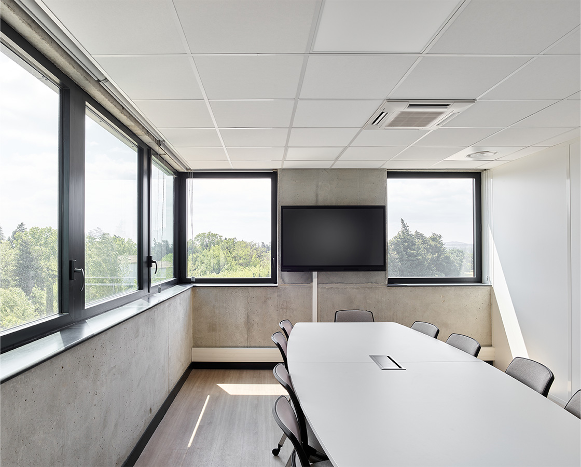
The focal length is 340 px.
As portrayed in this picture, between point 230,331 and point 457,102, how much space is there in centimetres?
398

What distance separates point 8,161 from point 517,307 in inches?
210

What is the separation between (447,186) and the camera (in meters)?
5.34

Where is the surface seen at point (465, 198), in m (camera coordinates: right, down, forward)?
(2.71, -0.54, 5.33)

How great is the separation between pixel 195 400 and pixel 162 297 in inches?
48.8

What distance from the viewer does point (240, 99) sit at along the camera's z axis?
2609 millimetres

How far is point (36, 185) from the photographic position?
6.48ft

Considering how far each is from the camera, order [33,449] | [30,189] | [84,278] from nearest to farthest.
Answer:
[33,449] → [30,189] → [84,278]

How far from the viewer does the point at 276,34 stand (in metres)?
1.80

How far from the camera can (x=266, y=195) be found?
17.4 ft

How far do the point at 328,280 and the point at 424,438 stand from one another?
11.5ft

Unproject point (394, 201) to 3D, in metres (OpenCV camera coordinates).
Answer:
(1.60, -0.50, 5.29)

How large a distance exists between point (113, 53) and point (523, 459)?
112 inches

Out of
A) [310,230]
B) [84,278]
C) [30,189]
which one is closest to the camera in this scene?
[30,189]

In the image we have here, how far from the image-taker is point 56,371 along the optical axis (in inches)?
68.5

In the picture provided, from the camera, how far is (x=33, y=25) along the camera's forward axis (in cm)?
179

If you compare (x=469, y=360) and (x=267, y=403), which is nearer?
(x=469, y=360)

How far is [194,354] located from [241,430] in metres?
1.92

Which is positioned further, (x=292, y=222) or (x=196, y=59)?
(x=292, y=222)

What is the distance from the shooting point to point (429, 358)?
2.69 m

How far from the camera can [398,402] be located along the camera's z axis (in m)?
1.90

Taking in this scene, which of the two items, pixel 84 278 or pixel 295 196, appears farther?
pixel 295 196

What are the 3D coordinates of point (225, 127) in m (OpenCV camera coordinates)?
(-0.61, -1.00, 3.24)
